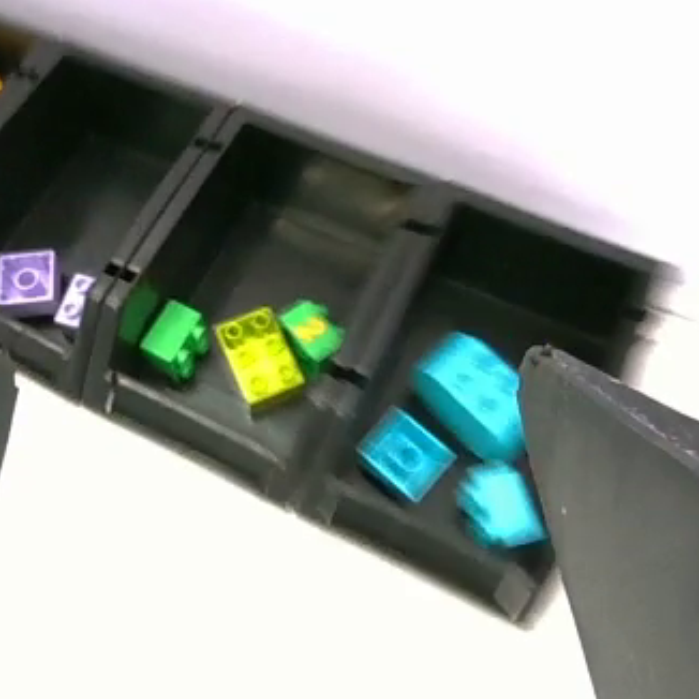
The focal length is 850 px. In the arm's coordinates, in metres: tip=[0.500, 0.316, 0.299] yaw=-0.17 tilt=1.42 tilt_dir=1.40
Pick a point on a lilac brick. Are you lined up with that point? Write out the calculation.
Lilac brick: at (26, 275)
Spot straight below the gripper: (285, 630)
Gap right in the image: about -0.144 m
Gap up in the image: about 0.182 m
Image right, in the arm's axes = (cos(yaw), sin(yaw)) = (cos(-0.17), sin(-0.17)) = (0.986, -0.169)
Image up, in the arm's axes = (-sin(yaw), cos(yaw)) = (0.169, 0.986)
Move = gap right * image right + gap up * image up = -0.144 * (0.986, -0.169) + 0.182 * (0.169, 0.986) = (-0.111, 0.204) m
Goal = tip + move = (0.500, 0.316) + (-0.111, 0.204) = (0.389, 0.520) m
Length of the move = sqrt((-0.111)^2 + 0.204^2) = 0.232 m
Lined up (within 0.02 m)? 0.232 >= 0.02, so no
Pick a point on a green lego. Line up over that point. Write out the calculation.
Green lego: at (174, 344)
Spot straight below the gripper: (285, 630)
Gap right in the image: about -0.055 m
Gap up in the image: about 0.134 m
Image right, in the arm's axes = (cos(yaw), sin(yaw)) = (cos(-0.17), sin(-0.17)) = (0.986, -0.169)
Image up, in the arm's axes = (-sin(yaw), cos(yaw)) = (0.169, 0.986)
Move = gap right * image right + gap up * image up = -0.055 * (0.986, -0.169) + 0.134 * (0.169, 0.986) = (-0.032, 0.141) m
Goal = tip + move = (0.500, 0.316) + (-0.032, 0.141) = (0.468, 0.457) m
Length of the move = sqrt((-0.032)^2 + 0.141^2) = 0.145 m
Already lined up (within 0.02 m)? 0.145 >= 0.02, so no
